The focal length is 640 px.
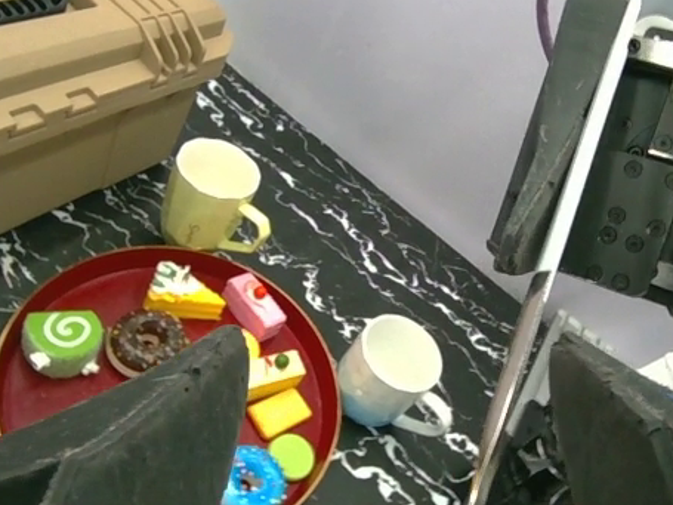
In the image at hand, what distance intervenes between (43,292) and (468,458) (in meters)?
0.456

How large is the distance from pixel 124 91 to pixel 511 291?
58.2 centimetres

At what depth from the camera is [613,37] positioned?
203 mm

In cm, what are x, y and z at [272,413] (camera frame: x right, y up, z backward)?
(-5.9, -15.4, -61.8)

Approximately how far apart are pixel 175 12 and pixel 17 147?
0.622ft

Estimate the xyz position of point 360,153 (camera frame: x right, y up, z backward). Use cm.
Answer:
(3.7, 14.6, -94.9)

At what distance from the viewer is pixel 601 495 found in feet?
0.337

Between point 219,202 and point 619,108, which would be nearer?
point 619,108

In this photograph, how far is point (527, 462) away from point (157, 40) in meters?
0.565

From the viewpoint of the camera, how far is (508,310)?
88.0 centimetres

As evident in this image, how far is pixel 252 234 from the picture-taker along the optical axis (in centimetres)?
77.0

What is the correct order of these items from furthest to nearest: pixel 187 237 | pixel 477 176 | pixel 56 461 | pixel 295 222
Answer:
1. pixel 477 176
2. pixel 295 222
3. pixel 187 237
4. pixel 56 461

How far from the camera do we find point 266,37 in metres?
0.951

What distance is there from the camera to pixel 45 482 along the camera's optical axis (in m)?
0.069

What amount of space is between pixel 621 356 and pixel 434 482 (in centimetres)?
41.2

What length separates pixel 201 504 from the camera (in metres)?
0.118

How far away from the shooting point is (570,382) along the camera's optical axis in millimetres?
123

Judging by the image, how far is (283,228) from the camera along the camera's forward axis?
79.9 cm

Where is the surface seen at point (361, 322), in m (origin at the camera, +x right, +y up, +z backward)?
(0.032, -0.082, -0.756)

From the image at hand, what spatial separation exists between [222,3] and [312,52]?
6.46 inches

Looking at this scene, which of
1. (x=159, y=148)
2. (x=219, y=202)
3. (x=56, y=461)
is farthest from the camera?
(x=159, y=148)

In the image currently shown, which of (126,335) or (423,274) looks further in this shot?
(423,274)

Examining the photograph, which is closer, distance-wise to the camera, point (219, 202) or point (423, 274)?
point (219, 202)
